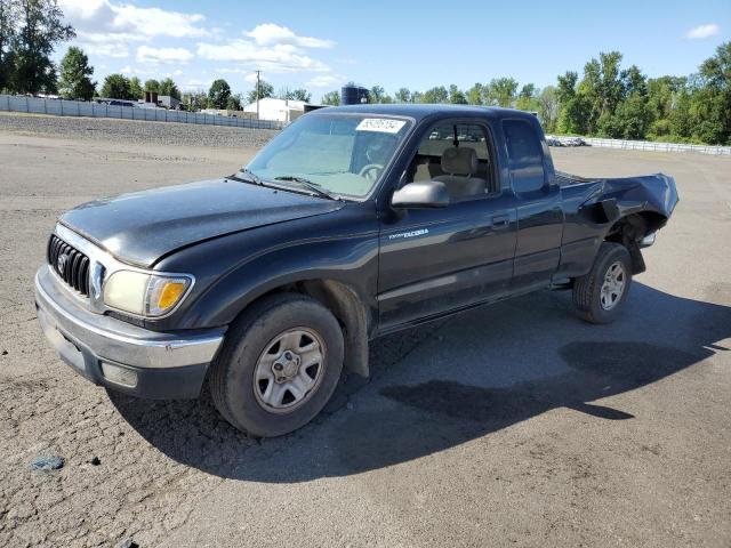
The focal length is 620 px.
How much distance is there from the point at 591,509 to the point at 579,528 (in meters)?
0.18

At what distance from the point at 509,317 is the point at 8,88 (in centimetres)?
8758

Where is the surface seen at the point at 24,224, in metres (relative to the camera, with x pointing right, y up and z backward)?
(-4.75, 0.69, -8.62)

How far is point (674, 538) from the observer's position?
9.49 ft

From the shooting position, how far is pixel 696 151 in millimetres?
77062

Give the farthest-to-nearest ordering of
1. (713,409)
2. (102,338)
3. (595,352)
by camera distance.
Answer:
(595,352), (713,409), (102,338)

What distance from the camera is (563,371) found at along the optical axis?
4.80 meters

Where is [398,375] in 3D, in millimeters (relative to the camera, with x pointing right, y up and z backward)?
(238, -740, -4535)

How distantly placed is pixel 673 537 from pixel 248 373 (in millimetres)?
2220

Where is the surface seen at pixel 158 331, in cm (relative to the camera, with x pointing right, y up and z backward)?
(-101, -28, -303)

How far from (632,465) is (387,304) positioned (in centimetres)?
170

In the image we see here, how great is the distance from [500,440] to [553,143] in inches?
2908

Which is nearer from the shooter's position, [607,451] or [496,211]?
[607,451]

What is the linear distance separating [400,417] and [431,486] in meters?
0.75

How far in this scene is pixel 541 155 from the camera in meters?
5.08

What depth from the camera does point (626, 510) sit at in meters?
3.08

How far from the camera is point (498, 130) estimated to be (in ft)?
15.7

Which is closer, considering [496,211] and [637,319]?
[496,211]

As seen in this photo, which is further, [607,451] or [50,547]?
[607,451]

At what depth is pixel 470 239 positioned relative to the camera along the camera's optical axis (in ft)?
14.3

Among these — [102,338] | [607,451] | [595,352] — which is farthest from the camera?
[595,352]

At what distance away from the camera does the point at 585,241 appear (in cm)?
550

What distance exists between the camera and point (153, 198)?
13.1 feet
